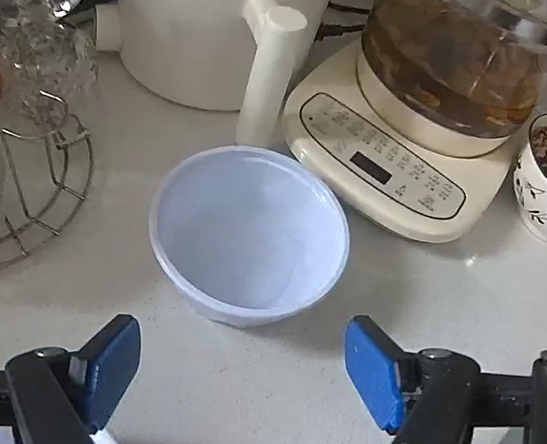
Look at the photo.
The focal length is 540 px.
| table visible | Y |
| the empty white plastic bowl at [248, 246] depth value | 0.364 m |
